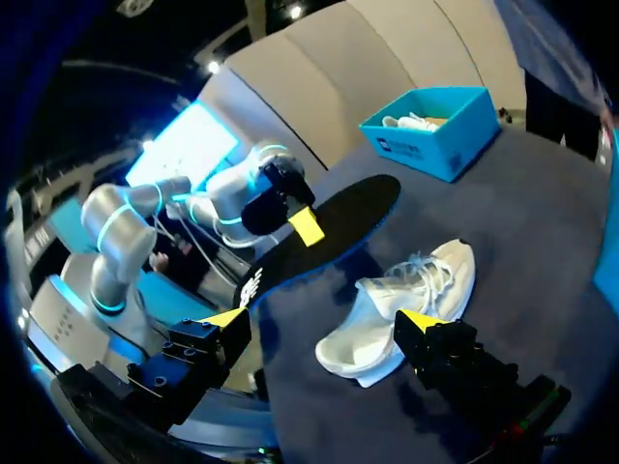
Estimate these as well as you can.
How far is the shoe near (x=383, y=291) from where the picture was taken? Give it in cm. 21.3 cm
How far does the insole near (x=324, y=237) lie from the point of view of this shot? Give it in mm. 209 mm
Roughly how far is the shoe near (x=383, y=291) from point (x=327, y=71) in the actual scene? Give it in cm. 207.3 cm
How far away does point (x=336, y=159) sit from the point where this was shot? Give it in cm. 185.0 cm
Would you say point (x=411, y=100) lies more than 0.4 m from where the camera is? Yes
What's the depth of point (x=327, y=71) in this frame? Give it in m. 1.463 m
